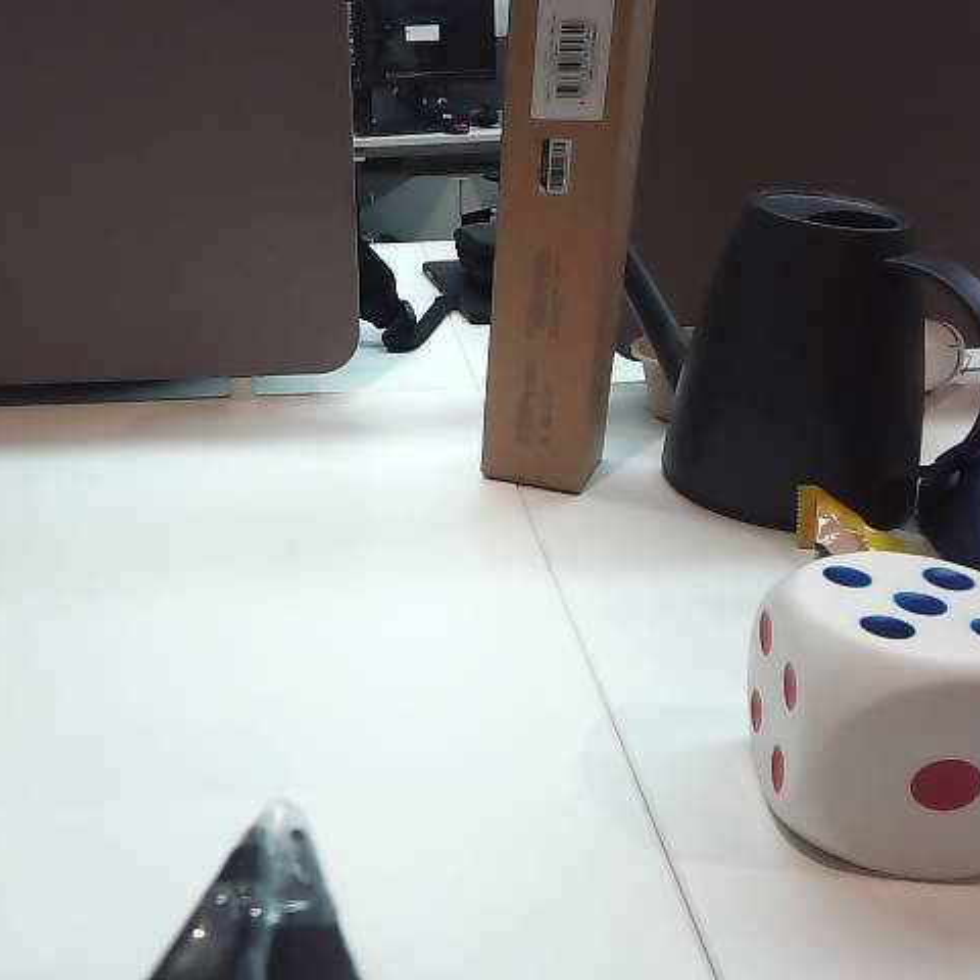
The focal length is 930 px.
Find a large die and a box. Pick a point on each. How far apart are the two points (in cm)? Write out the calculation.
Large die: at (876, 644), depth: about 29.2 cm
Box: at (578, 52), depth: about 49.9 cm
Offset in the image plane: about 28.5 cm
Depth offset = 49.9 - 29.2 = 20.7 cm
Total distance = sqrt(offset in the image plane^2 + depth offset^2) = sqrt(28.5^2 + 20.7^2) = 35.2 cm
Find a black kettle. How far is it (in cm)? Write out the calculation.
Position in the image: (795, 378)
Edge pixels: (813, 192), (813, 482)
Apparent size = 482 - 192 = 290 px
Physical size: about 16.7 cm
Distance = focal length * physical size / apparent size = 930 * 16.7 / 290 = 53.6 cm
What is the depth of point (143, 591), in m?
0.50
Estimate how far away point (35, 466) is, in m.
0.67
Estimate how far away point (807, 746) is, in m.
0.31
